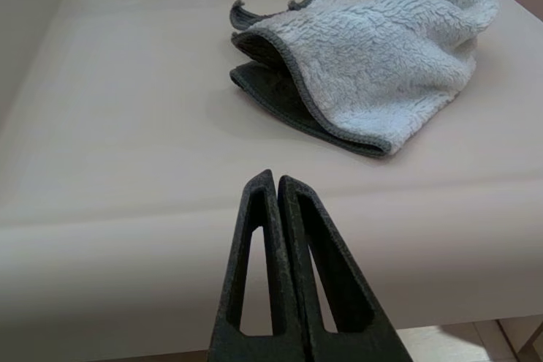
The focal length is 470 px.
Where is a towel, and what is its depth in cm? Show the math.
Pixel: (376, 53)
Edges: (251, 95), (484, 30)
Span in pixels = sqrt((484 - 251)^2 + (95 - 30)^2) = 242 px
Actual span ≈ 13.4 cm
Depth = focal length * actual span / span in pixels = 470 * 13.4 / 242 = 26.0 cm
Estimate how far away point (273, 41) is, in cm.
24.1
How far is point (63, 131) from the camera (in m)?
0.27
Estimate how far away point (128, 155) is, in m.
0.26
